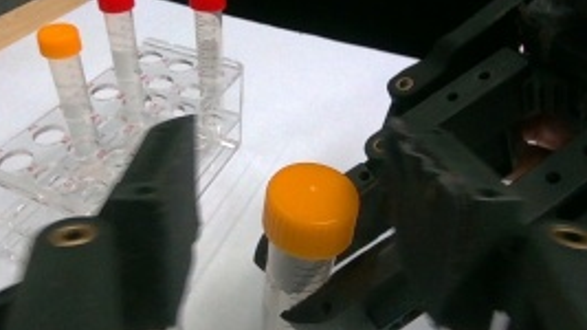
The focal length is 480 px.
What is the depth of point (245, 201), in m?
0.321
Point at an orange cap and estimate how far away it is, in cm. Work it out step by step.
Pixel: (311, 196)
Endpoints: (303, 258), (317, 165)
Size in the image = sqrt((317 - 303)**2 + (258 - 165)**2) = 94 px
Actual size ~ 2.1 cm
Depth = focal length * actual size / size in the image = 480 * 2.1 / 94 = 10.7 cm
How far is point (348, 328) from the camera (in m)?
0.115
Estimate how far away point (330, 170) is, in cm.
11.1
